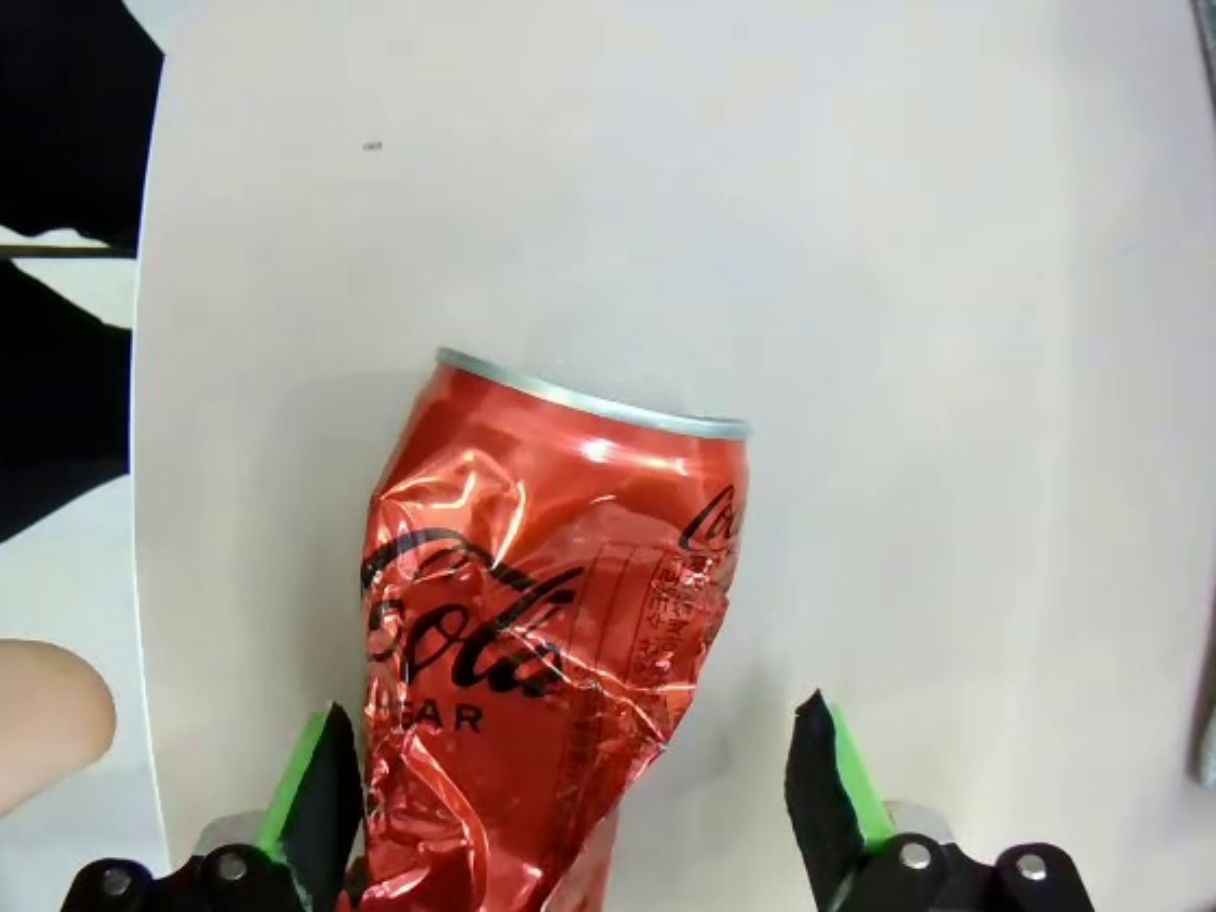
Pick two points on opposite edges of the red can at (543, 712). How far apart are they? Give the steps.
True span ≈ 4.5 cm
Edges: (368, 670), (666, 743)
Apparent span = sqrt((666 - 368)^2 + (743 - 670)^2) = 307 px
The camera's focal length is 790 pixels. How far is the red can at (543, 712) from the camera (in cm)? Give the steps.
Distance = focal length * true span / apparent span = 790 * 4.5 / 307 = 11.6 cm
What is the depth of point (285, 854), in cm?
9.9
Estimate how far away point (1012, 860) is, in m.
0.09
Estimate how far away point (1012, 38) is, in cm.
13.5
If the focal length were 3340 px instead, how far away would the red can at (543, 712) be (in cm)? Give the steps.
Distance = focal length * true span / apparent span = 3340 * 4.5 / 307 = 49.0 cm
